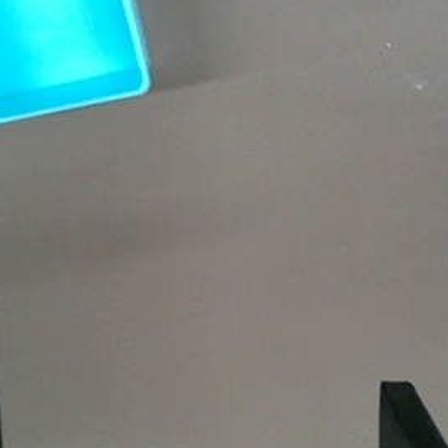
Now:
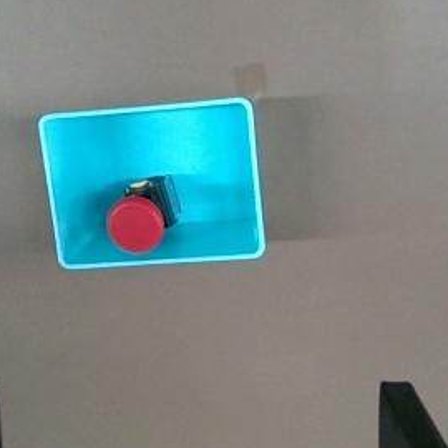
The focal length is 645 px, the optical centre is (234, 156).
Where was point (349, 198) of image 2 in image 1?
[240, 31]
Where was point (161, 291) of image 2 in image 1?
[59, 159]
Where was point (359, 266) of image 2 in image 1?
[260, 103]
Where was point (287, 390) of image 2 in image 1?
[206, 244]
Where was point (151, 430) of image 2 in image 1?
[74, 307]
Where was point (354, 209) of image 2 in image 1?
[247, 43]
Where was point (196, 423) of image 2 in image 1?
[118, 293]
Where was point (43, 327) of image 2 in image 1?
out of view
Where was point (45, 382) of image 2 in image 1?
out of view
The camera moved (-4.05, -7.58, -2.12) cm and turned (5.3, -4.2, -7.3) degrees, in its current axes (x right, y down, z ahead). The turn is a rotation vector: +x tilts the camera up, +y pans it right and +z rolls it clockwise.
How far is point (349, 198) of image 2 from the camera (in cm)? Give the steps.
In image 1: (240, 31)
Lens distortion: small
Corrected for the turn = (240, 31) rotated by (-5.3, 4.2, 7.3) degrees = (299, 96)
Parallax in y = 96 − 198 = -102 px
Pixels from centre = 96 − 156 = -60 px
Depth = (focal length × move down − pixels from centre × move ahead) ÷ parallax = (645 × (-7.58) − (-60) × (-2.12)) ÷ (-102) = (-4889.1 − 127.2) ÷ (-102) = -5016.3 ÷ (-102) = 49.2 cm
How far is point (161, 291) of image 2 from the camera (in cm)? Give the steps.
In image 1: (59, 159)
Lens distortion: small
Corrected for the turn = (59, 159) rotated by (-5.3, 4.2, 7.3) degrees = (106, 199)
Parallax in y = 199 − 291 = -92 px
Pixels from centre = 199 − 156 = 43 px
Depth = (focal length × move down − pixels from centre × move ahead) ÷ parallax = (645 × (-7.58) − 43 × (-2.12)) ÷ (-92) = (-4889.1 − (-91.16)) ÷ (-92) = -4797.94 ÷ (-92) = 52.2 cm
